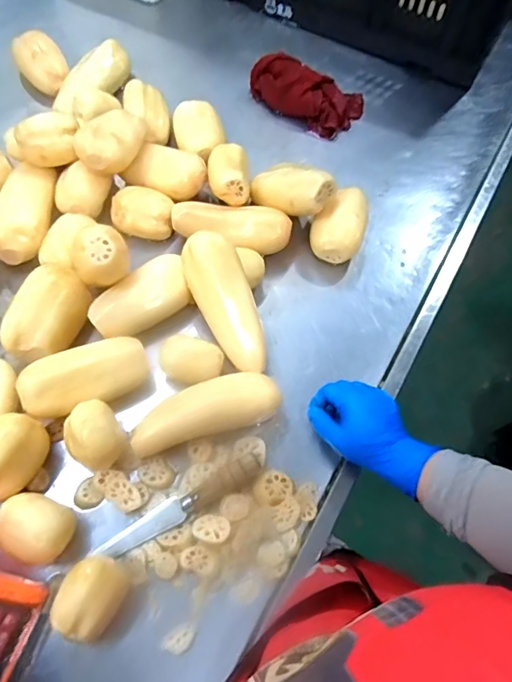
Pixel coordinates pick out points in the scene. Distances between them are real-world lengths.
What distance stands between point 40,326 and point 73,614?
0.330m

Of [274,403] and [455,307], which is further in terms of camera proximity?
[455,307]

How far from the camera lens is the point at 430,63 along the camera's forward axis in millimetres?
925

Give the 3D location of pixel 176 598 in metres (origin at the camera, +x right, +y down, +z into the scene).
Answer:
(-0.085, 0.274, 0.516)

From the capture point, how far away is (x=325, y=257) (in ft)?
2.322

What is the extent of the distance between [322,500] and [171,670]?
0.232 meters

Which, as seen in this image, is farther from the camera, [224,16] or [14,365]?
[224,16]

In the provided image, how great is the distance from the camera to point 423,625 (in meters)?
0.240

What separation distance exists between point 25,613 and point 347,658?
0.381 m

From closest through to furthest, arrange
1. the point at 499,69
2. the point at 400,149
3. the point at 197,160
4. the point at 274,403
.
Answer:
the point at 274,403 < the point at 197,160 < the point at 400,149 < the point at 499,69

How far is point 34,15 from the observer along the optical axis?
100.3cm

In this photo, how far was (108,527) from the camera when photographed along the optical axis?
55.3cm

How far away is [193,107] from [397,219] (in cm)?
38.6

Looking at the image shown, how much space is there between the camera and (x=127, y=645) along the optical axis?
504 millimetres

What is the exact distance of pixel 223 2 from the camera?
1035 millimetres

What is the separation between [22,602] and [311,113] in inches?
31.97

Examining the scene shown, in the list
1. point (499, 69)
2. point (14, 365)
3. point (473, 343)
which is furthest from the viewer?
point (473, 343)

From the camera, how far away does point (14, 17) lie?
3.251 ft

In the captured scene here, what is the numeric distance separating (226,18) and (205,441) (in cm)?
91.0

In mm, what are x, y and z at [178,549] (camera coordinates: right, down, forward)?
(-85, 230, 534)

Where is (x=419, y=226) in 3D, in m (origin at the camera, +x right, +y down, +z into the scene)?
(0.258, -0.181, 0.765)

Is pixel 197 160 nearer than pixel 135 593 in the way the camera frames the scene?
No

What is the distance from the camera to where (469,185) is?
2.611 feet
